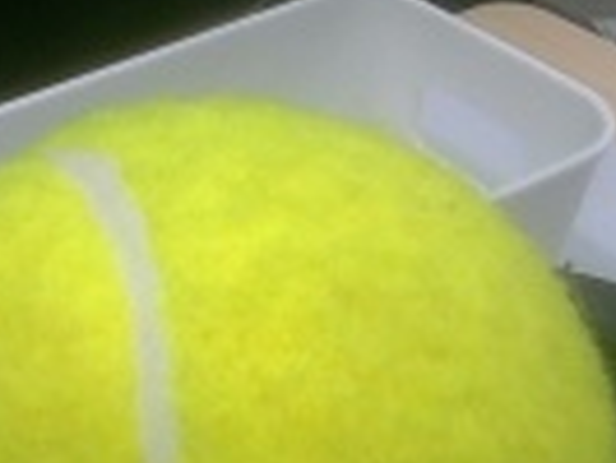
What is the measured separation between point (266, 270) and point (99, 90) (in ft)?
0.68

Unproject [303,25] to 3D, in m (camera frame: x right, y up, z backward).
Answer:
(-0.003, 0.060, -0.300)

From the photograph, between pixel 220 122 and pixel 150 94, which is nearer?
pixel 220 122

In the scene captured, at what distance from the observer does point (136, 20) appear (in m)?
1.33

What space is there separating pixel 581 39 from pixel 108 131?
49.8 centimetres

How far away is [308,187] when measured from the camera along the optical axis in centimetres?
7.1

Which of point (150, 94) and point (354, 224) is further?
point (150, 94)

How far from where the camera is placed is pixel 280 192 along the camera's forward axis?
2.76 inches

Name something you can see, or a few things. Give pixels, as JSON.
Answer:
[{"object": "white bin", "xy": [229, 85]}]

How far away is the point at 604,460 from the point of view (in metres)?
0.08

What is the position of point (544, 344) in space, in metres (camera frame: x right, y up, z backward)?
(0.016, -0.008, -0.074)

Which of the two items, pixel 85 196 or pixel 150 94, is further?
pixel 150 94

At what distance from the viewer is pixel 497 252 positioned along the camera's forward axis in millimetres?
76

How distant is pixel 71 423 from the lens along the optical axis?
5.9cm

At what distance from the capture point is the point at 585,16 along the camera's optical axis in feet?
6.56

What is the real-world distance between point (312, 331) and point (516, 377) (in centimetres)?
1.5

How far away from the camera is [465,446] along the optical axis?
0.07 m
